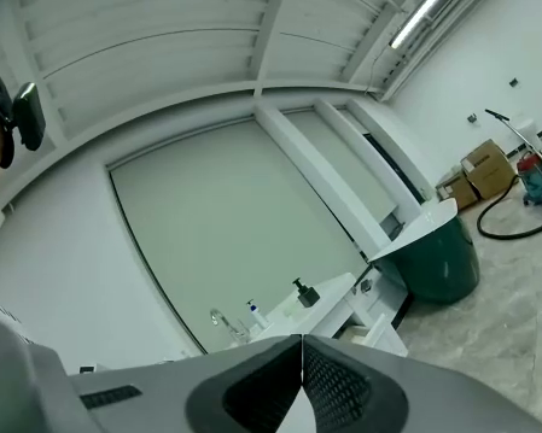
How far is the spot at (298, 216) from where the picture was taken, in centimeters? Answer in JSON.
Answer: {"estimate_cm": 160.6}
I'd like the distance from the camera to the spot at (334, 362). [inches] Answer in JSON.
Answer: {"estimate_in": 2.5}
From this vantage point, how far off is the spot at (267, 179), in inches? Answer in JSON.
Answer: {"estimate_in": 67.3}
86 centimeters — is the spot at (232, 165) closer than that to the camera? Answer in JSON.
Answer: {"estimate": false}
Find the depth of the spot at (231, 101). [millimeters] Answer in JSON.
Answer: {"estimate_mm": 1839}
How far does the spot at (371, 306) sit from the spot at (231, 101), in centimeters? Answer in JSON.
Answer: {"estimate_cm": 232.5}
